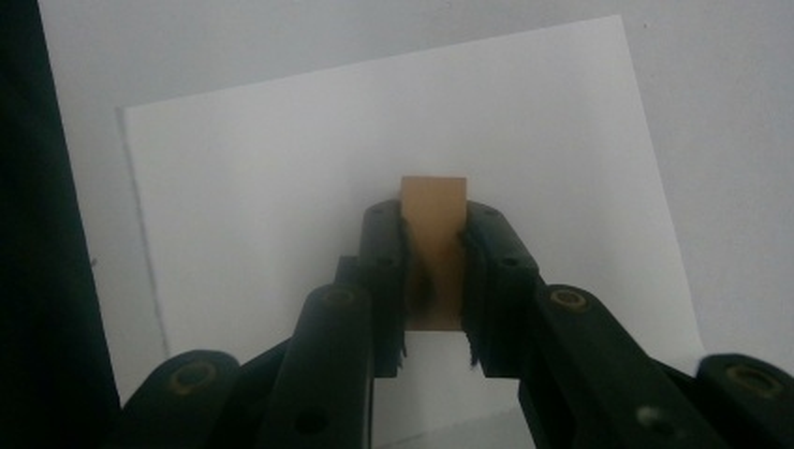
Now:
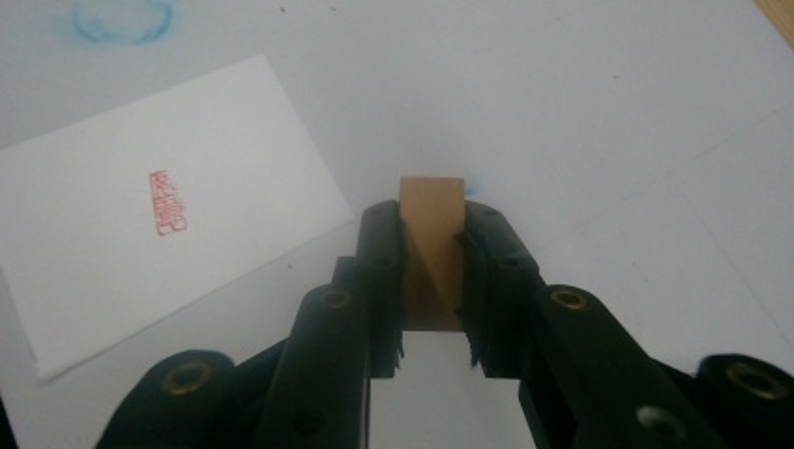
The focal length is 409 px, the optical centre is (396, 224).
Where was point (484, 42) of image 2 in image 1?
out of view
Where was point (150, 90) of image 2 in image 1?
[423, 41]
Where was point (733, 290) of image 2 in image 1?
out of view
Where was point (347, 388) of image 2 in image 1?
on the gripper
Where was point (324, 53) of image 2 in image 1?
[718, 38]
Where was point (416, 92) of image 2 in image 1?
out of view
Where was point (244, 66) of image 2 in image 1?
[581, 31]
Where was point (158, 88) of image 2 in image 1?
[435, 40]
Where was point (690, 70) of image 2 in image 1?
out of view
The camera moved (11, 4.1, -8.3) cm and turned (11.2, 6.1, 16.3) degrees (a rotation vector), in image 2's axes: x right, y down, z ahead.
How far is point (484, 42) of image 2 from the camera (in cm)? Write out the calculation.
In image 1: out of view, so can't triangulate
Depth ≈ 24.7 cm
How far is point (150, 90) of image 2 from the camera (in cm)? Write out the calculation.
In image 1: (423, 41)
Lens distortion: small
With the camera's turn undone = (423, 41) rotated by (-11.2, -6.1, -16.3) degrees = (341, 135)
Shift in x = 341 - 150 = 191 px
Pixels from centre = 341 - 396 = -55 px
Depth = (focal length × move right - pixels from centre × move ahead) / shift = (409 × 11 - (-55) × (-8.3)) / 191 = (4499 - 456.5) / 191 = 4042.5 / 191 = 21.2 cm
